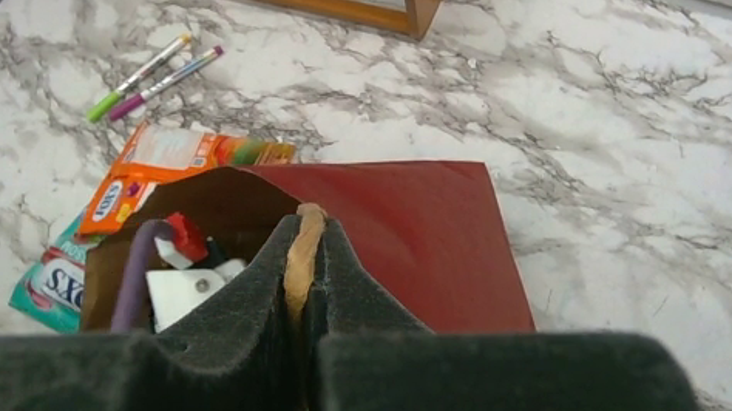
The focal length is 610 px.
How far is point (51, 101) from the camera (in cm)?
68.3
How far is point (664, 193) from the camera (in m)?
0.507
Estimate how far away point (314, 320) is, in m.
0.084
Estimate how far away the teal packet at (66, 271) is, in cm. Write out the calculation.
Physical span ≈ 8.0 cm
Opposite edges: (40, 320), (83, 240)
Span in the image = √((83 - 40)² + (320 - 240)²) = 91 px
Depth = focal length × physical span / span in the image = 610 × 8.0 / 91 = 53.6 cm
